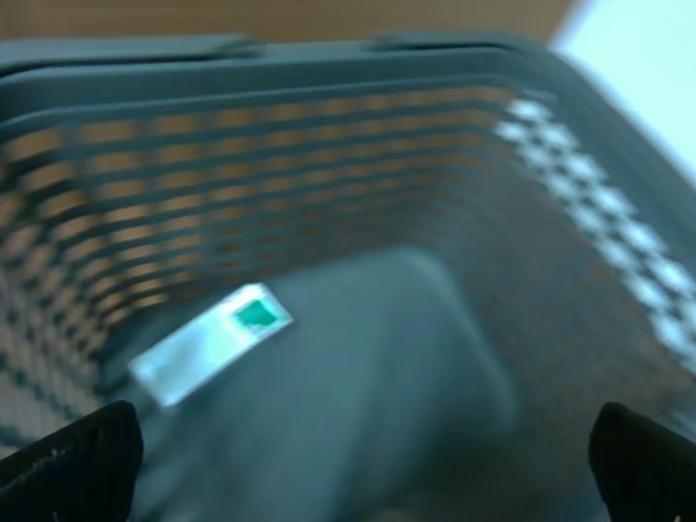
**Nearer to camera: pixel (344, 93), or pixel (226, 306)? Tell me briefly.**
Looks like pixel (344, 93).

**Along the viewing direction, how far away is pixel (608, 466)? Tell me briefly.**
That's 3.5 inches.

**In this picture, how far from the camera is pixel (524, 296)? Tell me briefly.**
Its depth is about 17.8 inches.

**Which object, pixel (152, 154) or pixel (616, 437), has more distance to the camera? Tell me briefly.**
Pixel (152, 154) is further away.

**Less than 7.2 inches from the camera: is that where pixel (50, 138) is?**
nope

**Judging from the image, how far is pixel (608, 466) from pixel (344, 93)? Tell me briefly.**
Approximately 11.4 inches.

